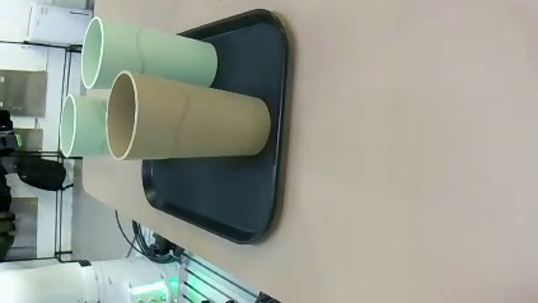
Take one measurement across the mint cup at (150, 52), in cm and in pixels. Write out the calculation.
True size ~ 17.0 cm
Endpoints: (82, 52), (215, 52)
Size in the image = 215 - 82 = 133 px
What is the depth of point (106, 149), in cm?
63.2
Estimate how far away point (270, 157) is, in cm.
48.7
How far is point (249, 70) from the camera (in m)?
0.513
